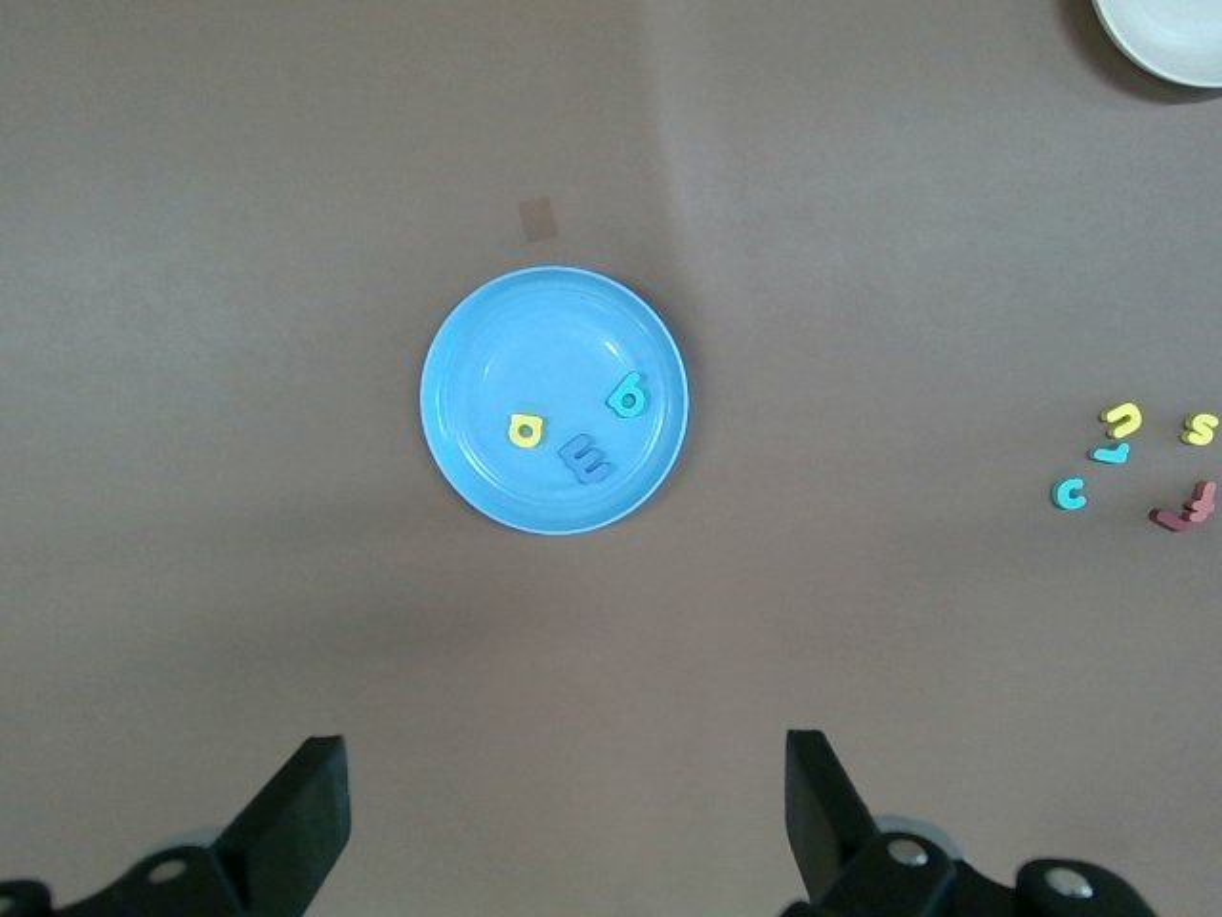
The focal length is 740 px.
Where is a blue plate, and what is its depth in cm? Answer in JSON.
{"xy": [554, 386], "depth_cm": 56.3}
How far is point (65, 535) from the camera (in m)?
0.58
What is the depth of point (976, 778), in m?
0.62
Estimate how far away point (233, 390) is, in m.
0.57
